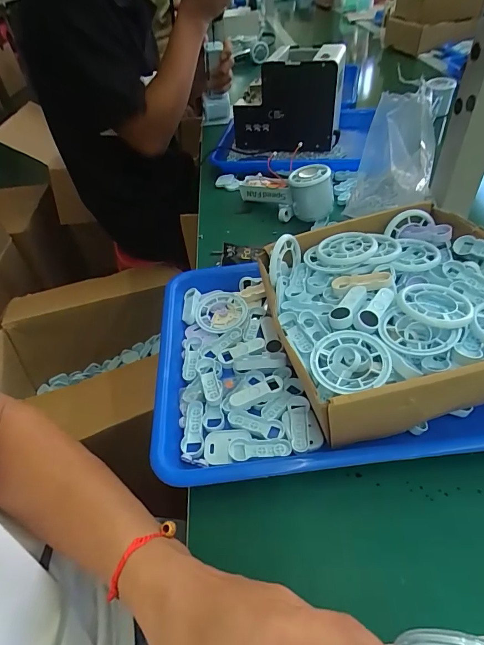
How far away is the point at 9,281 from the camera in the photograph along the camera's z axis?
1192 millimetres

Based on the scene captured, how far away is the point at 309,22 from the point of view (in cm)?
166.3

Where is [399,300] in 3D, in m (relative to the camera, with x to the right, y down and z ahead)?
(0.129, -0.018, 0.310)

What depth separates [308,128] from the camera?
2.193 ft

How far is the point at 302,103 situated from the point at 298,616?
692 mm

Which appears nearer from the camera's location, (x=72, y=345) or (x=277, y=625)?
(x=277, y=625)

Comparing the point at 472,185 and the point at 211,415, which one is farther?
the point at 472,185

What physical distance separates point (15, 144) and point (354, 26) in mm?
1361

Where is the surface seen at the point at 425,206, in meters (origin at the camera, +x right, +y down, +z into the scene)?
(0.181, -0.115, 0.375)

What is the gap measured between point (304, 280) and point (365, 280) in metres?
0.055

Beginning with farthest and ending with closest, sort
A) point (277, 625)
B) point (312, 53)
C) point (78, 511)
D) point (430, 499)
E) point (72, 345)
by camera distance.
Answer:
1. point (72, 345)
2. point (312, 53)
3. point (430, 499)
4. point (78, 511)
5. point (277, 625)

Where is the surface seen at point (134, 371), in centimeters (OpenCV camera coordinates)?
(-20.2, 9.2, 71.1)

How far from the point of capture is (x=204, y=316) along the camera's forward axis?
42.7 cm

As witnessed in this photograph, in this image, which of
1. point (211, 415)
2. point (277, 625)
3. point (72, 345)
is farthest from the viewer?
point (72, 345)

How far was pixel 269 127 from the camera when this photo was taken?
27.11 inches

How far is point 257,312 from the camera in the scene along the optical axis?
1.405ft

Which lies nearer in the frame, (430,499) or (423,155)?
(430,499)

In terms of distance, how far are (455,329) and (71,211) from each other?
1266mm

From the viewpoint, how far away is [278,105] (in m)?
0.647

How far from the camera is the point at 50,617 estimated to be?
24.3cm

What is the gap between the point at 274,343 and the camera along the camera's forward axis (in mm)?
380

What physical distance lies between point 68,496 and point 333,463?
188 millimetres

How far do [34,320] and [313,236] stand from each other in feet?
2.005
